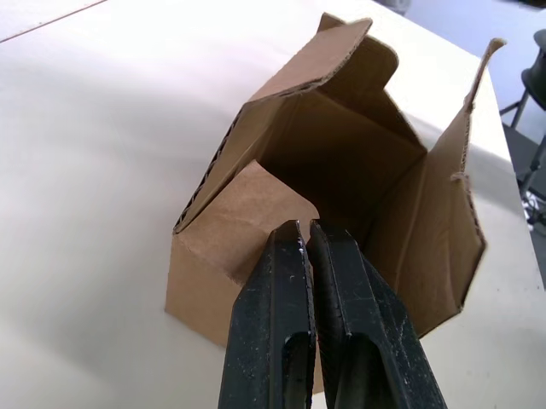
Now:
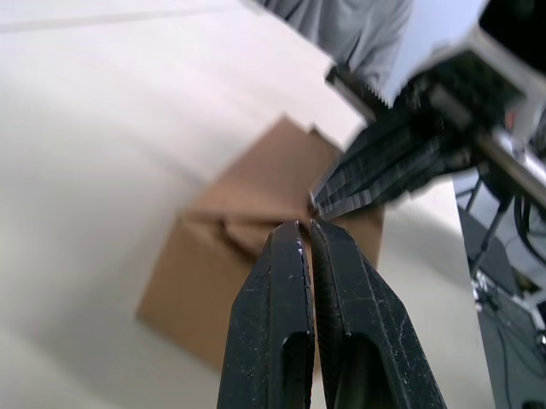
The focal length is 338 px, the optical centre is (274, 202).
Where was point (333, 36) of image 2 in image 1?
out of view
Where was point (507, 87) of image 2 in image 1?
out of view
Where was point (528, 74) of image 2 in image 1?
out of view
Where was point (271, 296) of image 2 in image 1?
on the gripper
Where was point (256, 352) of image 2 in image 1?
on the gripper
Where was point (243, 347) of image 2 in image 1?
on the gripper
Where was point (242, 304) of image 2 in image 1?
on the gripper
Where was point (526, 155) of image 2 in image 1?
out of view
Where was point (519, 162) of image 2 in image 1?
out of view
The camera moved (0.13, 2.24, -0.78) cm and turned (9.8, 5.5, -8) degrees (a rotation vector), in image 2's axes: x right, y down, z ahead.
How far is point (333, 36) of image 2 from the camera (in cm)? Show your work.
Same point in image 1: out of view, so can't triangulate
Estimated depth ≈ 87.2 cm
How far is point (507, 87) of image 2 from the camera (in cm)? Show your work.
Same point in image 1: out of view, so can't triangulate
Estimated depth ≈ 12.8 cm
